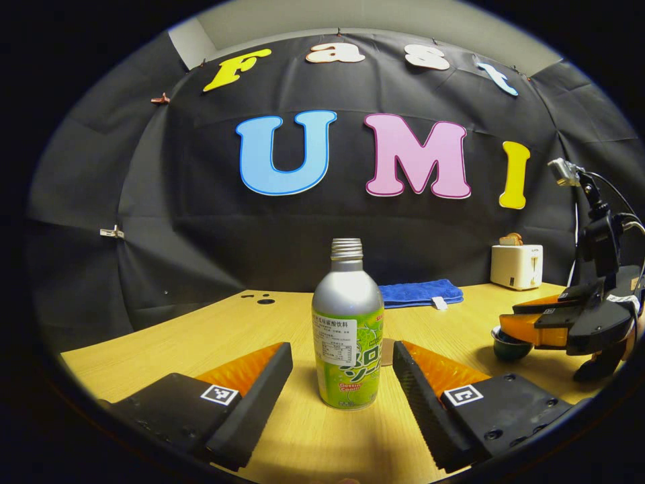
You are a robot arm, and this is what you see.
The range from the camera to the point at [311, 285] is 0.652 m.
The point at [287, 204] sits 0.621 m from the camera.
Comparing how far the point at [219, 194] and the point at [323, 288] are from the camera, the nearer is the point at [323, 288].
From the lens, the point at [521, 180] is about 0.511 m away.
Relative to the point at [407, 365], the point at [289, 93] is further back by 0.457 m.
Straight-line distance, the point at [407, 365] to the point at [287, 204]: 0.578 m.
